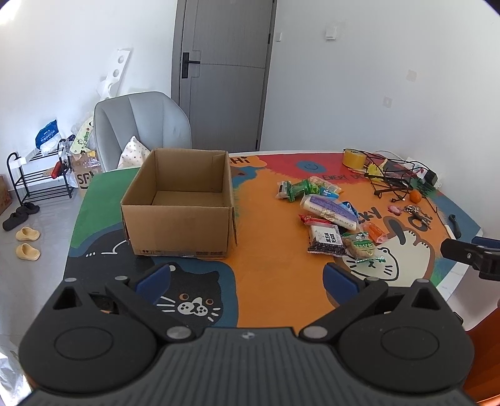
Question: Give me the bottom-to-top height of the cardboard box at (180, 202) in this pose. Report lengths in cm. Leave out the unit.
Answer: 10.0

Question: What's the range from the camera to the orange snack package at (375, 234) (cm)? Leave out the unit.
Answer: 41.5

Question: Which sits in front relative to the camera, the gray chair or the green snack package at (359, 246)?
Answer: green snack package

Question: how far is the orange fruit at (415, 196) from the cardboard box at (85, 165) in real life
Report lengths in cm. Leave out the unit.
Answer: 196.5

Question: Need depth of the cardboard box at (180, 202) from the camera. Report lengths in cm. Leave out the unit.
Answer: 45.1

